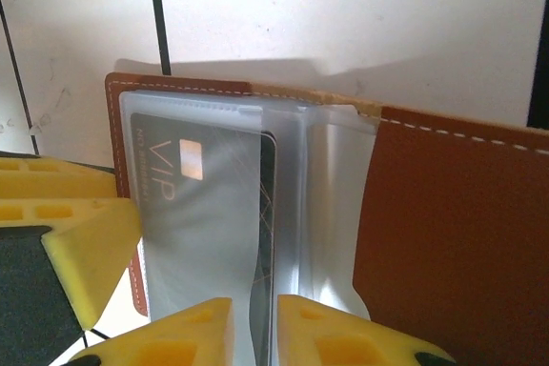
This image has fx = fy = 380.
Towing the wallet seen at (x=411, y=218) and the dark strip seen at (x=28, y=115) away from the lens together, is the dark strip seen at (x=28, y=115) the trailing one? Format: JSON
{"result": "no"}
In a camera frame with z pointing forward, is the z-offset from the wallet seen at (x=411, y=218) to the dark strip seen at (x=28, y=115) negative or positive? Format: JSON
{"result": "positive"}
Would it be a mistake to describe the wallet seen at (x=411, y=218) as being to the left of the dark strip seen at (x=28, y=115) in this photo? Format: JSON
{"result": "yes"}
